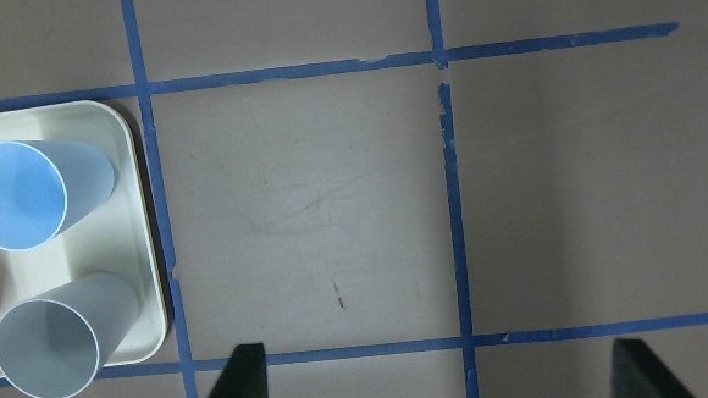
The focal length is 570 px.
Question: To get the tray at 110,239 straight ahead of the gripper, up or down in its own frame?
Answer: down

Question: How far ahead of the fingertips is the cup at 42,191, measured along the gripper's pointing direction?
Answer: 288 millimetres

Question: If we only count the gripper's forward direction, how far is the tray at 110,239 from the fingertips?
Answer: 302 millimetres

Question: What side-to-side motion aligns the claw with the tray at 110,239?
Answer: left by 248 millimetres

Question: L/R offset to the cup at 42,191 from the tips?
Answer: left by 292 millimetres

